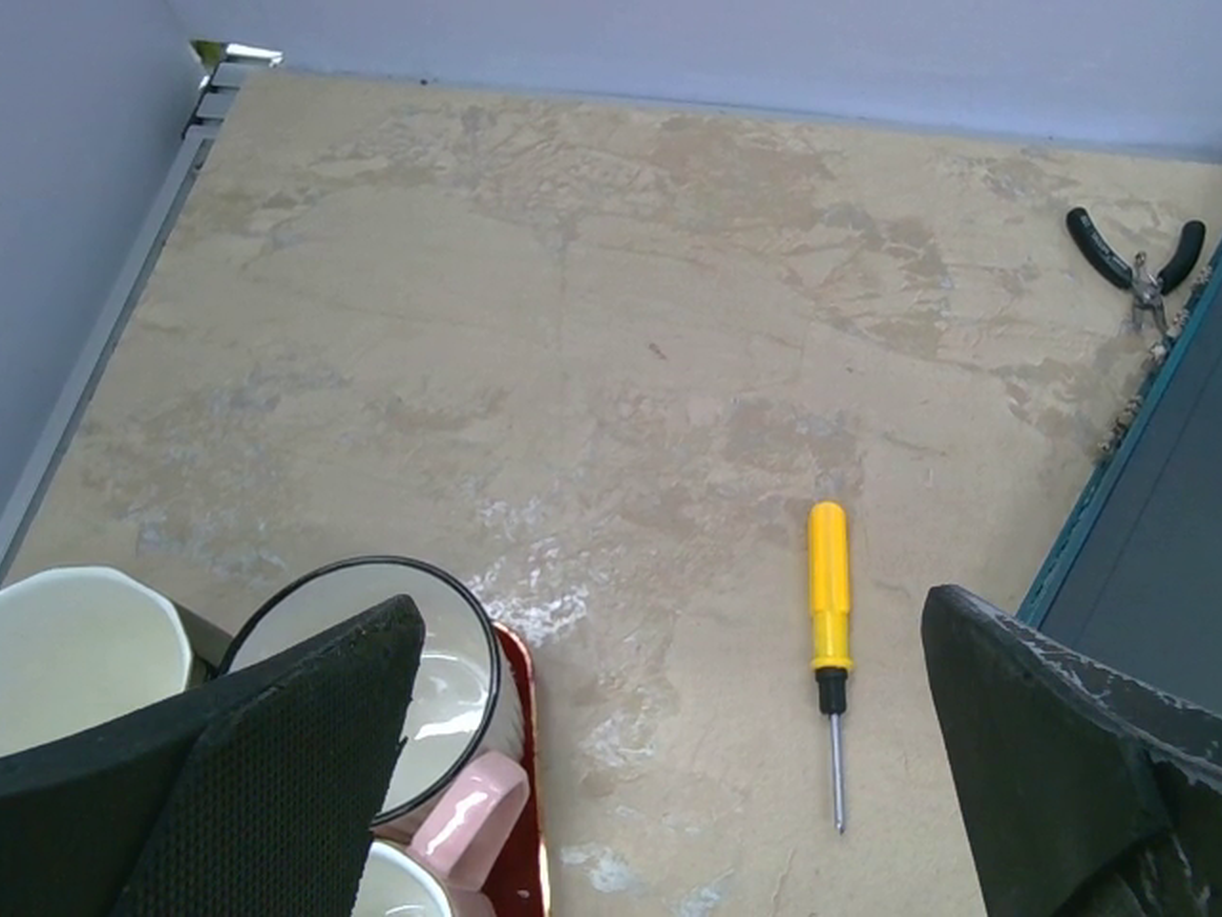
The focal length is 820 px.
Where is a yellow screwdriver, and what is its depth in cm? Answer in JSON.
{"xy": [829, 530], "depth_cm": 38.8}
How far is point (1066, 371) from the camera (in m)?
0.457
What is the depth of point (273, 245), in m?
0.463
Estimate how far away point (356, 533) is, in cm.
38.9
